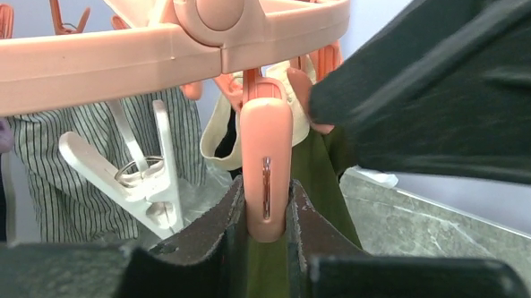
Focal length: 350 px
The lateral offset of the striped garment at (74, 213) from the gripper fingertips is 28.3 cm left.
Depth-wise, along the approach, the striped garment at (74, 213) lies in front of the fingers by 14.4 cm.
